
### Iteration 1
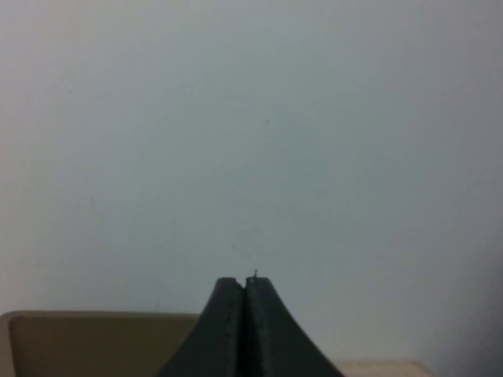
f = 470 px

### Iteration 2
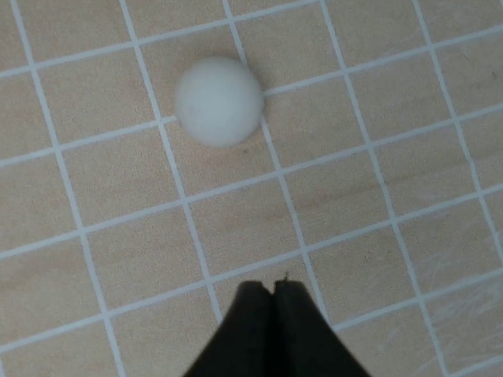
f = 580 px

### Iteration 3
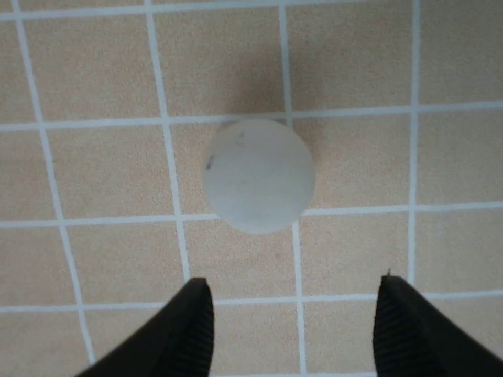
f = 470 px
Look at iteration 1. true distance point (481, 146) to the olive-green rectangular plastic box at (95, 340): 67.5 cm.
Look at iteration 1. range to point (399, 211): 79.0 cm.
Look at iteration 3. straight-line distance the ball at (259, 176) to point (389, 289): 6.5 cm.
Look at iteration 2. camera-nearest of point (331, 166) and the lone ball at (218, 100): The lone ball at (218, 100).
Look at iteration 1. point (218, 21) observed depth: 54.7 cm.
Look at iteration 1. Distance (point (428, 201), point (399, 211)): 6.1 cm.
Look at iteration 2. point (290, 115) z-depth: 28.4 cm.
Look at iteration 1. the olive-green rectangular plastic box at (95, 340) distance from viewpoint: 58.0 cm.
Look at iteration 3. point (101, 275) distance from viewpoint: 20.9 cm.
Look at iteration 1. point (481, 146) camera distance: 81.4 cm.
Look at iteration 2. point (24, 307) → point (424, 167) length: 19.9 cm.
